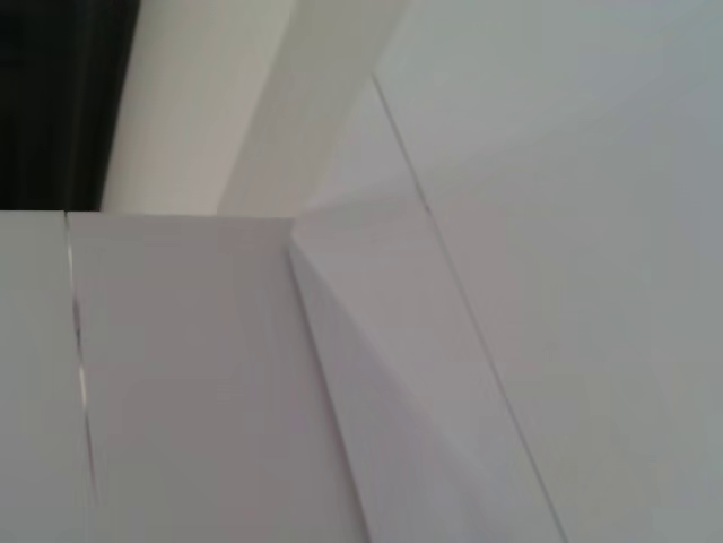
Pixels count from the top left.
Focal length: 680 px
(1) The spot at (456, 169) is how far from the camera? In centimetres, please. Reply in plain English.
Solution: The spot at (456, 169) is at a depth of 74.1 cm.
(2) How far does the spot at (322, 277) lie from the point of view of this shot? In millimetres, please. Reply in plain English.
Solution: Seen from the camera, the spot at (322, 277) lies at a depth of 1051 mm.
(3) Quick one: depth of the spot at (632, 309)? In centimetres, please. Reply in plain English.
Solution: The spot at (632, 309) lies at roughly 55.1 cm from the camera.
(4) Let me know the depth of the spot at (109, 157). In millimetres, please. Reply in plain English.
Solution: The distance from the camera to the spot at (109, 157) is 3120 mm.
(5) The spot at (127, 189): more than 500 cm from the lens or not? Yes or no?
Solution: No
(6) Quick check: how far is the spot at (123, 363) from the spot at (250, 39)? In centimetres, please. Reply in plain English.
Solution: The estimated distance from the spot at (250, 39) to the spot at (123, 363) is 87.0 cm.
